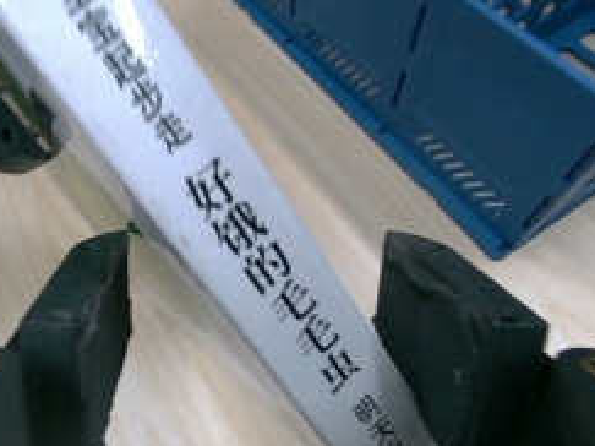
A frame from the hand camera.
In this photo, of the surface at (287, 79) and the surface at (128, 11), the more distant one is the surface at (287, 79).
Depth-wise, of the surface at (579, 398) and the surface at (415, 363), the nearer is the surface at (579, 398).
For the surface at (287, 25) versus the surface at (419, 408), closer to the camera is the surface at (419, 408).
